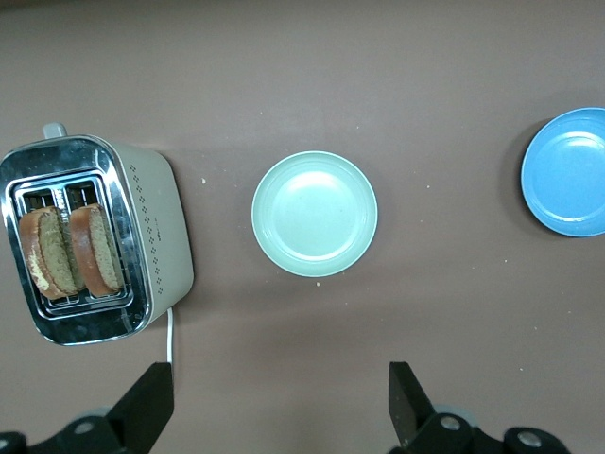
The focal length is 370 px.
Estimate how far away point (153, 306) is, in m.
0.452
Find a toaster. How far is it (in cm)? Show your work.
Position in the image: (68, 172)
Edge pixels: (72, 136), (124, 337)
Size in the image = sqrt((124 - 72)**2 + (337 - 136)**2) = 208 px
Actual size ~ 24.4 cm
Distance from the camera = focal length * actual size / size in the image = 370 * 24.4 / 208 = 43.4 cm
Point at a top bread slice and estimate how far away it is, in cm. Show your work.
Position in the image: (93, 246)
Edge pixels: (82, 207), (106, 294)
Size in the image = sqrt((106 - 82)**2 + (294 - 207)**2) = 90 px
Actual size ~ 10.1 cm
Distance from the camera = focal length * actual size / size in the image = 370 * 10.1 / 90 = 41.5 cm
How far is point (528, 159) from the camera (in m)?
0.572
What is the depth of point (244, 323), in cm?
62.2
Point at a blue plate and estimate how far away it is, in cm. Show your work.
Position in the image: (563, 163)
Edge pixels: (562, 114), (562, 234)
Size in the image = 234 - 114 = 120 px
Actual size ~ 18.5 cm
Distance from the camera = focal length * actual size / size in the image = 370 * 18.5 / 120 = 57.0 cm
